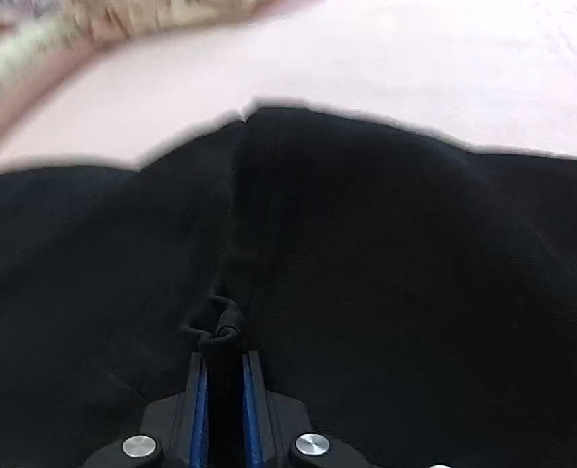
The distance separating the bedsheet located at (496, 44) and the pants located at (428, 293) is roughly 301 mm.
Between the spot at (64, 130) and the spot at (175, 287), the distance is 381 mm.
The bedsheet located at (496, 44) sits 316 mm from the camera.
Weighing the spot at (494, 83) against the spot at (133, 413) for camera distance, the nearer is the spot at (133, 413).
